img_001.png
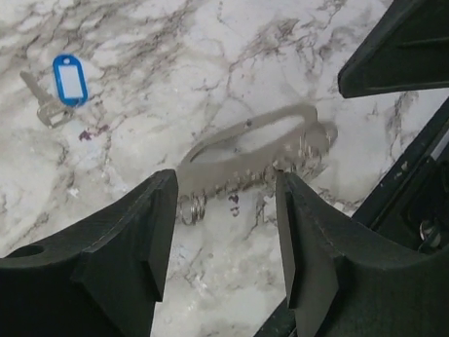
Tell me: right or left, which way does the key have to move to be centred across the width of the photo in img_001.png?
right
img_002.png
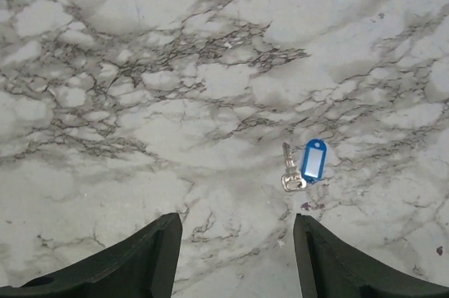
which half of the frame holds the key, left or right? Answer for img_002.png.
right
